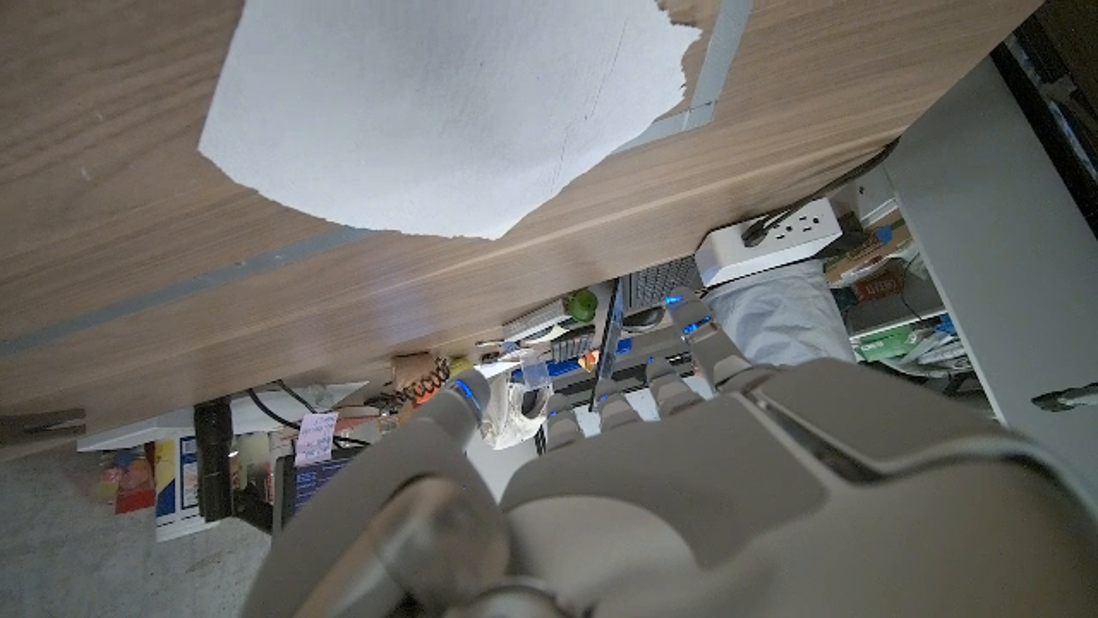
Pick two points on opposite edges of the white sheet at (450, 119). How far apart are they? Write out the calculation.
Physical size ≈ 23.2 cm
Edge pixels: (208, 119), (654, 119)
Apparent size = 654 − 208 = 446 px
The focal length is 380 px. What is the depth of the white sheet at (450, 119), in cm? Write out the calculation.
Depth = focal length × physical size ÷ apparent size = 380 × 23.2 ÷ 446 = 19.8 cm
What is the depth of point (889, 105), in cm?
29.8
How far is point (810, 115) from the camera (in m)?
0.284
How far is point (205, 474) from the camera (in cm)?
59.5
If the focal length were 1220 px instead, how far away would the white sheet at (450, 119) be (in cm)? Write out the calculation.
Depth = focal length × physical size ÷ apparent size = 1220 × 23.2 ÷ 446 = 63.5 cm
